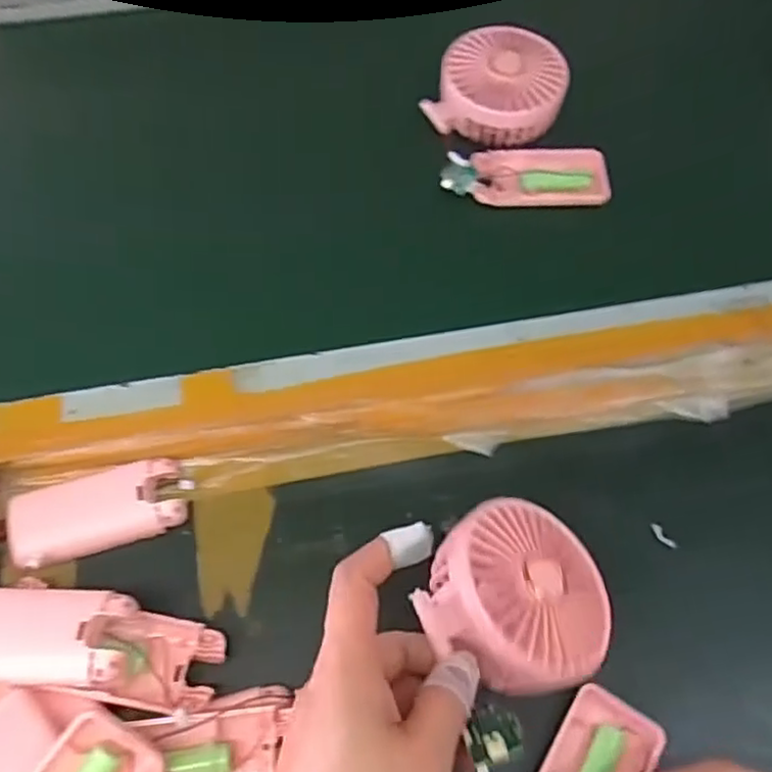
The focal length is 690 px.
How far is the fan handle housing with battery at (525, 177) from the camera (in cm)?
48.9
